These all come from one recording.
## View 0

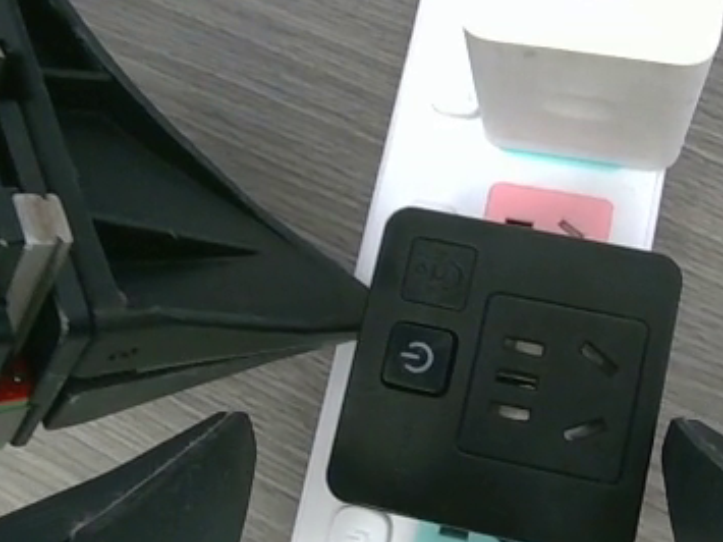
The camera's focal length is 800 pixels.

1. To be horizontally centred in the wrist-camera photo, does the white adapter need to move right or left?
left
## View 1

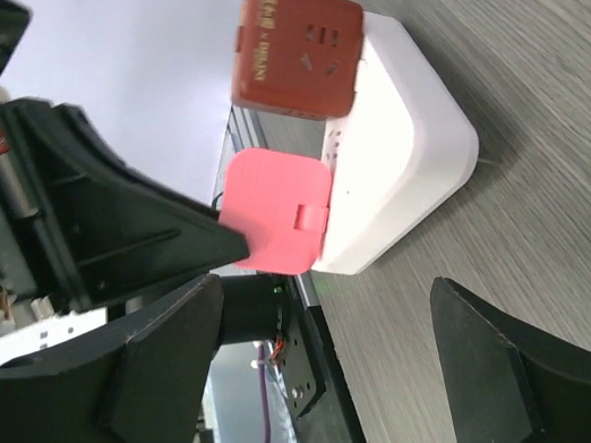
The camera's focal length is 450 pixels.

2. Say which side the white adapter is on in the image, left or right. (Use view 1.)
right
